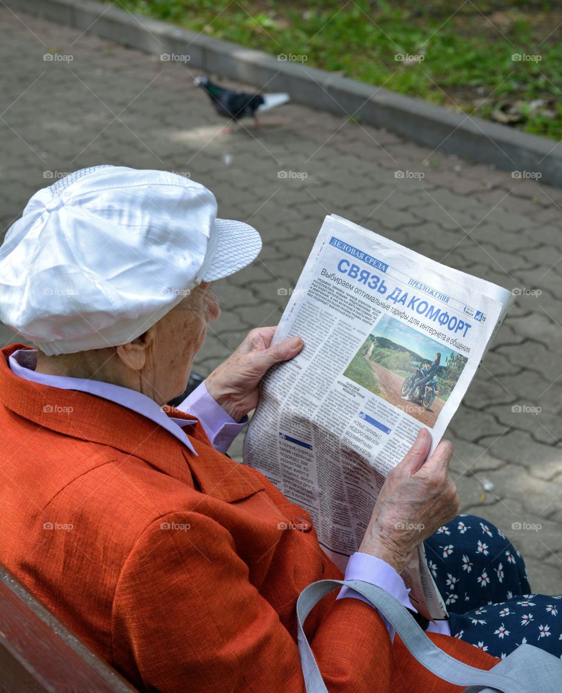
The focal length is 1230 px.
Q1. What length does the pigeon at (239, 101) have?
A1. Roughly 0.30 m

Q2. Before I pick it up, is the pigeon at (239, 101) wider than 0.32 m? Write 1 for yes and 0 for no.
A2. 0

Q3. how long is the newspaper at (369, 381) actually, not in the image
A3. Roughly 0.36 m

